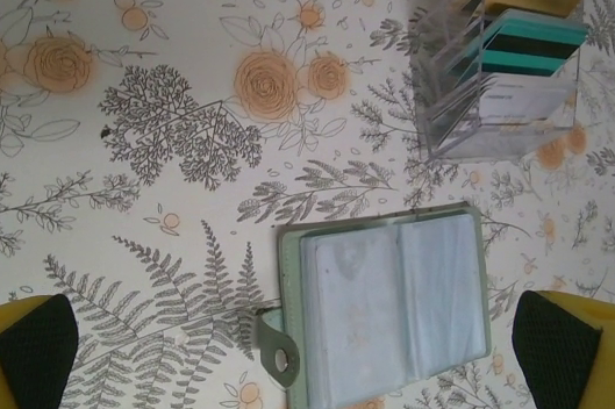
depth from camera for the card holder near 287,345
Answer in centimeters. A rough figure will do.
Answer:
About 20 centimeters.
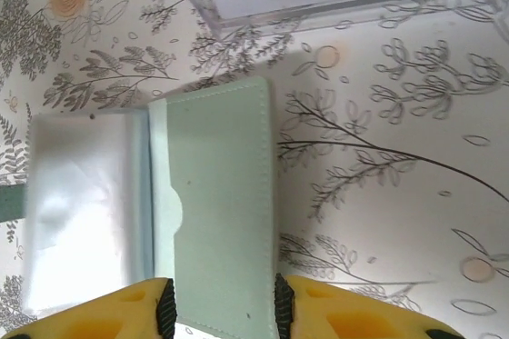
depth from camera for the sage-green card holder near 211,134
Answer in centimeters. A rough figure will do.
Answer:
About 15 centimeters.
